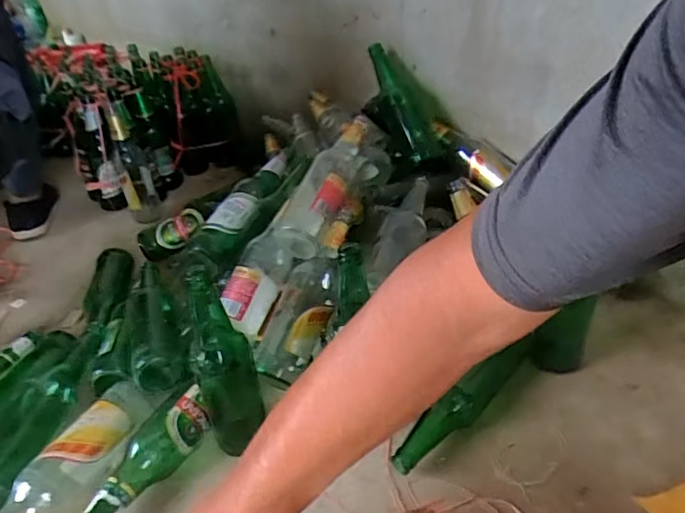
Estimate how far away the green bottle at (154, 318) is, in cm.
76.8
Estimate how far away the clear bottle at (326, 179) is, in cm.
78.0
